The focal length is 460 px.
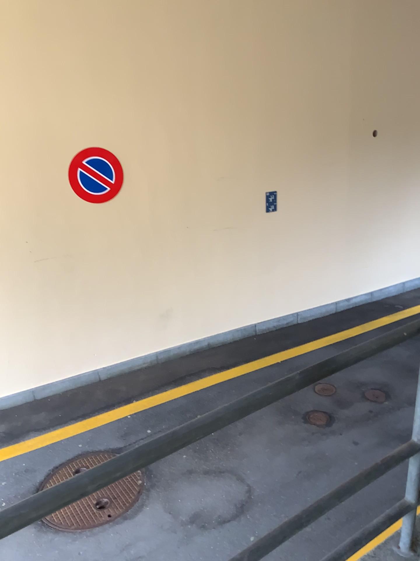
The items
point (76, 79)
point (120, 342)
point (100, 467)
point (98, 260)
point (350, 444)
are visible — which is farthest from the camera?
point (120, 342)

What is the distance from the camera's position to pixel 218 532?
290 cm

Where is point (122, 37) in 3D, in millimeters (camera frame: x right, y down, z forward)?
(-749, -2049, 4008)

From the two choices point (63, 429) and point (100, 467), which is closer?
point (100, 467)

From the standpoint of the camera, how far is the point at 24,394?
4.44m

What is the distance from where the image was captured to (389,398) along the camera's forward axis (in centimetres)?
408

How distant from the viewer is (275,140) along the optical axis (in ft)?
16.2

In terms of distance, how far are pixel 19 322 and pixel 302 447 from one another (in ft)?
8.83

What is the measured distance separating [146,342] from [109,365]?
0.45 meters

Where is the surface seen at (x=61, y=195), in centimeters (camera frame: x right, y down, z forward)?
(-132, -70, 412)

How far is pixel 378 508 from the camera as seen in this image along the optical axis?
287 cm

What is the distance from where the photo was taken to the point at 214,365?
5.00 meters

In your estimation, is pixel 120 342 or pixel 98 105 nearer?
pixel 98 105

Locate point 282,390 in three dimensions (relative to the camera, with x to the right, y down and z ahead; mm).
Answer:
(172, 271, 1086)

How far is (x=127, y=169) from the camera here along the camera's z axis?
4.33 m

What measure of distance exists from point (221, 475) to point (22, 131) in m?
3.15

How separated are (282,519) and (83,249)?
2807mm

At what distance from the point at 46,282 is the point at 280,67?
124 inches

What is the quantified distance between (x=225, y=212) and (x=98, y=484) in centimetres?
426

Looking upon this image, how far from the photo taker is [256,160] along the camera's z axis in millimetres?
4930

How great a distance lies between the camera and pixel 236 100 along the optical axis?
15.3 ft

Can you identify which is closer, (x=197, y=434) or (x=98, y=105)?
(x=197, y=434)

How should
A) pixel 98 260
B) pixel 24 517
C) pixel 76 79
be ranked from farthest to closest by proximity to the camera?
pixel 98 260 > pixel 76 79 > pixel 24 517
